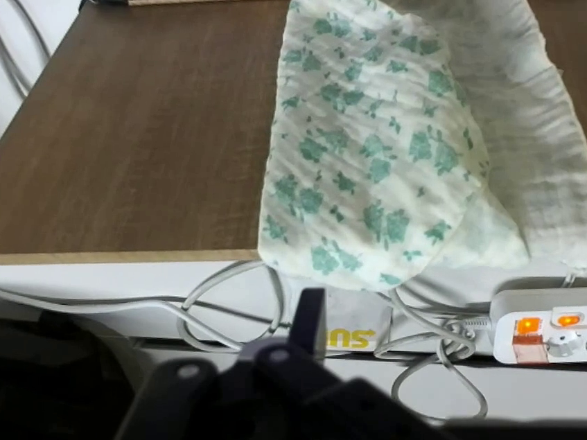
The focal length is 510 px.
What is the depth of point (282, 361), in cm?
11.3
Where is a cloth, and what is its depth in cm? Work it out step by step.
Position in the image: (430, 170)
Edge pixels: (270, 144), (585, 144)
Apparent size = 585 - 270 = 315 px
Physical size ~ 15.8 cm
Depth = focal length * physical size / apparent size = 510 * 15.8 / 315 = 25.6 cm
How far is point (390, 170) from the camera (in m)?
0.246
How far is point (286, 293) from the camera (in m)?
0.576
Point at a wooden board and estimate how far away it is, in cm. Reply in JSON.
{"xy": [119, 181], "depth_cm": 28.0}
